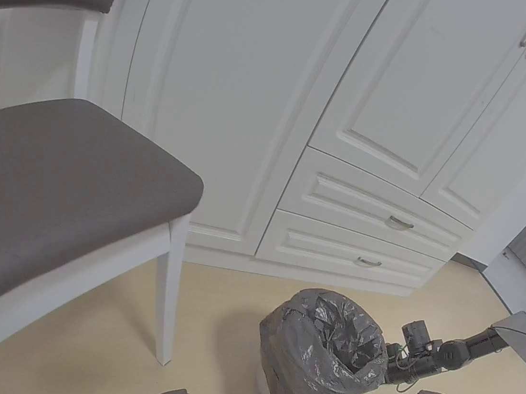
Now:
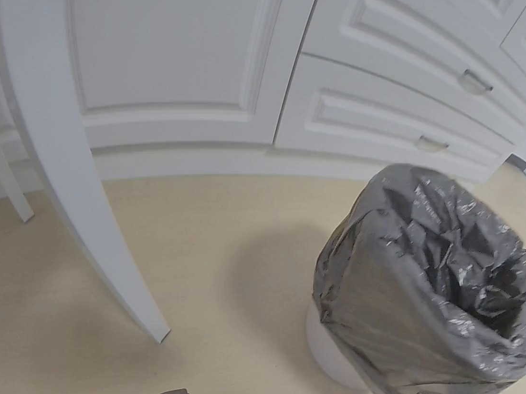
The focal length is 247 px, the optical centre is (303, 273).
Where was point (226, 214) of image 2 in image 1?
[217, 296]
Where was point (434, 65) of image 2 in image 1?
[365, 214]
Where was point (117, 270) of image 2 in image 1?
[169, 320]
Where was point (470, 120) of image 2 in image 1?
[397, 246]
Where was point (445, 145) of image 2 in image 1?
[378, 263]
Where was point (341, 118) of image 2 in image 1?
[300, 245]
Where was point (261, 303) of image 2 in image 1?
[229, 355]
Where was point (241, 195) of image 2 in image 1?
[229, 284]
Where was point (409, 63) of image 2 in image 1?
[347, 214]
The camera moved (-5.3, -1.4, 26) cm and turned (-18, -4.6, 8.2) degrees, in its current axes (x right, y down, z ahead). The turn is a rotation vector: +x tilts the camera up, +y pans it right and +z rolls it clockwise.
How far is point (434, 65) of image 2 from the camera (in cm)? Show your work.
In image 1: (365, 214)
Lens distortion: too large to triangulate
Depth ≈ 35.4 cm
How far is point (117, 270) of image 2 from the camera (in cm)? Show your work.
In image 1: (169, 320)
Lens distortion: too large to triangulate
Depth ≈ 15.6 cm
